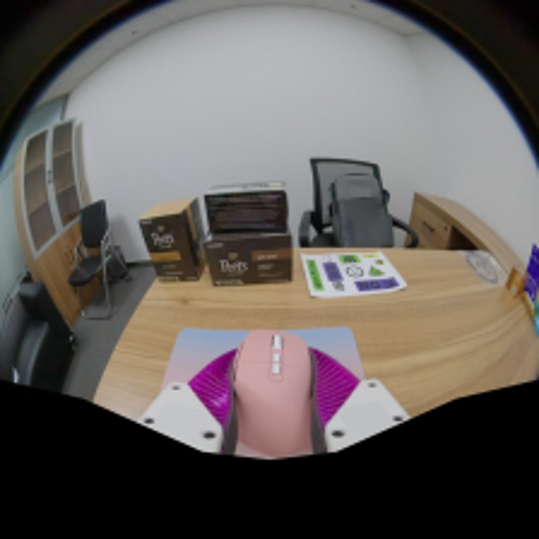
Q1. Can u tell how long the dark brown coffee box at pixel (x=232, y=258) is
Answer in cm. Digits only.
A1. 15

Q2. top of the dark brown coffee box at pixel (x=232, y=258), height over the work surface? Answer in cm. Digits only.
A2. 10

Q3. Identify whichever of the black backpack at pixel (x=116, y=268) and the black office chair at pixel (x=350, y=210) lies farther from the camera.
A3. black backpack

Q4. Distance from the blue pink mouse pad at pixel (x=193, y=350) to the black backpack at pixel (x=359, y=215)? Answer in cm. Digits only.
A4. 95

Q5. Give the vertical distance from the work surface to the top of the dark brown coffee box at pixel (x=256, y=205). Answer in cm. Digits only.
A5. 17

